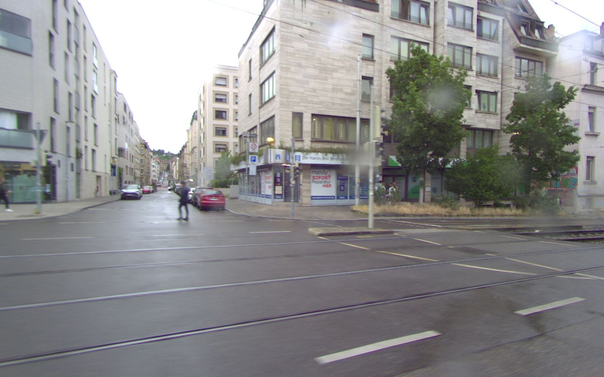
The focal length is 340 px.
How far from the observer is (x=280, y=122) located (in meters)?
23.7

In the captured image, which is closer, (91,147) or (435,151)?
(435,151)

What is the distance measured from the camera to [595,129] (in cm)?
3152

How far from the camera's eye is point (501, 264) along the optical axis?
7.42 metres

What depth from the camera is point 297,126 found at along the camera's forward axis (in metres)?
24.7

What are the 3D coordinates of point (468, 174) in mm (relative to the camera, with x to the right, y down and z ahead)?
(11756, -985, 24019)

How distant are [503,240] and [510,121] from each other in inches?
968

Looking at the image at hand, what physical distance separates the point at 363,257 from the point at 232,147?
5318 cm

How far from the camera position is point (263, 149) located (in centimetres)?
2466

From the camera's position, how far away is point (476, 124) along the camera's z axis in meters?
30.4

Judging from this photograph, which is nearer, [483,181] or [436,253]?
[436,253]

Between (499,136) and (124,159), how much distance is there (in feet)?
206

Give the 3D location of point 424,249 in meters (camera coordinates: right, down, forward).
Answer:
(3.27, 1.56, 9.02)

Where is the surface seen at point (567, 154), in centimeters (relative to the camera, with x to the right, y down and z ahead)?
(1984, -245, 2550)

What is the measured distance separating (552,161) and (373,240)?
24.8m

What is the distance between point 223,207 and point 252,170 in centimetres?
325

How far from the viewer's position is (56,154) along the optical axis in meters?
24.4

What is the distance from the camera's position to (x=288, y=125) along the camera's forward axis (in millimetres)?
23910

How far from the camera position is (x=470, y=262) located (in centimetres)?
750

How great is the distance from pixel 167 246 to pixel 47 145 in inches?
810

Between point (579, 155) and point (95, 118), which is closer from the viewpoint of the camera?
point (579, 155)

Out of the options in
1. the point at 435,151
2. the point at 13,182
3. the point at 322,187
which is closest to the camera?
the point at 435,151

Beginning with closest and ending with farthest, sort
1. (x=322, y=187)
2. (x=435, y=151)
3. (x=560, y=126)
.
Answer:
1. (x=435, y=151)
2. (x=322, y=187)
3. (x=560, y=126)
